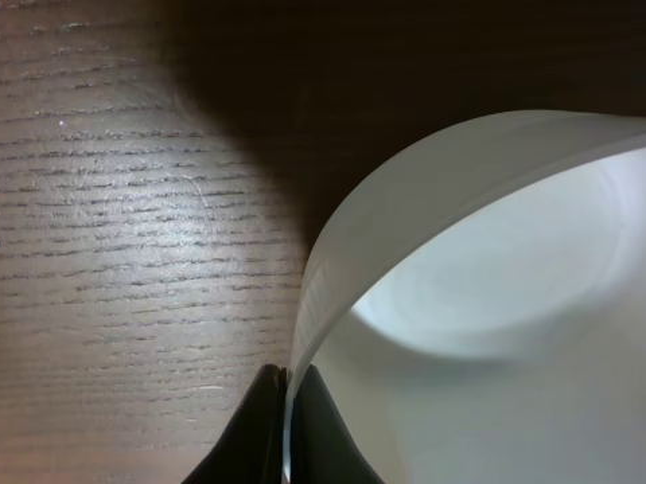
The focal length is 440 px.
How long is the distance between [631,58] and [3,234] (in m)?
0.155

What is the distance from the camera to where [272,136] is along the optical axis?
0.100m

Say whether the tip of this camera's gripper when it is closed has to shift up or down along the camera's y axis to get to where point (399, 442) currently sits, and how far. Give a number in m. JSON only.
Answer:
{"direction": "down", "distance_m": 0.025}

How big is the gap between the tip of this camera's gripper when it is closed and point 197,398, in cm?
6.5

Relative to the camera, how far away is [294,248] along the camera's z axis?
0.389 ft

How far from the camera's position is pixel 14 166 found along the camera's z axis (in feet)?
0.305

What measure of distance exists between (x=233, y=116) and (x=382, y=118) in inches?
1.35

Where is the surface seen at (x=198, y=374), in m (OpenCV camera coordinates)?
(-0.041, 0.044, 0.140)

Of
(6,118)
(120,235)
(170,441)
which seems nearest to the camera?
(6,118)

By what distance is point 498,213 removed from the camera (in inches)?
4.61

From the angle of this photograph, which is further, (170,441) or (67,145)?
(170,441)

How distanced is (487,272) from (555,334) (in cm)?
2.9

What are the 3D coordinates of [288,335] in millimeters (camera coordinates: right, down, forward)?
(-11, 29, 137)

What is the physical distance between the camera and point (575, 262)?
12.6 cm

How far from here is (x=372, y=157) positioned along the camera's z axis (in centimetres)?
10.7

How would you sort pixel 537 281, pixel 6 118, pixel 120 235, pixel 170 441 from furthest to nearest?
pixel 170 441 > pixel 537 281 > pixel 120 235 > pixel 6 118

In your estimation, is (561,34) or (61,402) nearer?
(561,34)

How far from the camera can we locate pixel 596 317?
0.127 m

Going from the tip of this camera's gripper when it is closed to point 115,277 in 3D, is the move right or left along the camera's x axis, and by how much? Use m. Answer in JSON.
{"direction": "left", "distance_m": 0.048}

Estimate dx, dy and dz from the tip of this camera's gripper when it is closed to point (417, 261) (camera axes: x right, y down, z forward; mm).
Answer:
(35, -29, 28)

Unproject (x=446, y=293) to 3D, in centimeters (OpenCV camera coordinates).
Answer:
(3.5, 1.5, 13.1)

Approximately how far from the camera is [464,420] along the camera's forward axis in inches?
5.30

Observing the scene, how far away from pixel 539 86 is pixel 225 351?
11.2 centimetres

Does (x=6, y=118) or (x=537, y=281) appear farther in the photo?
(x=537, y=281)

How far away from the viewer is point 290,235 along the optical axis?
11.6cm

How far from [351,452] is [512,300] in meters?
0.087

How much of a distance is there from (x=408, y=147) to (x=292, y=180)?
0.029 m
